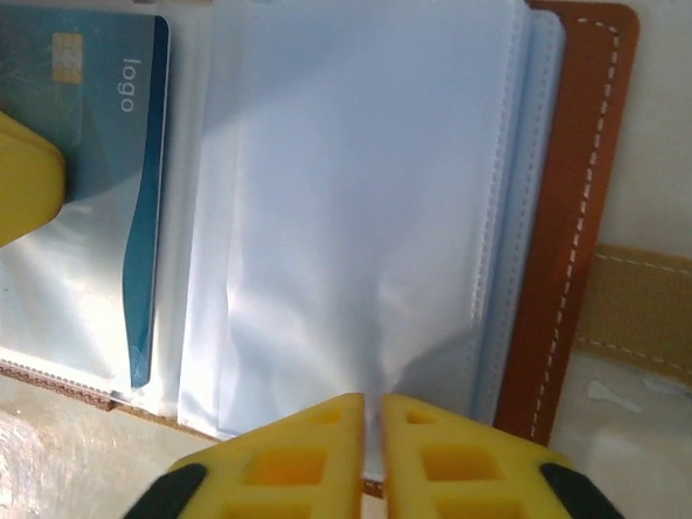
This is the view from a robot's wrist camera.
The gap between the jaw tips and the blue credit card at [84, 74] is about 0.101 meters.
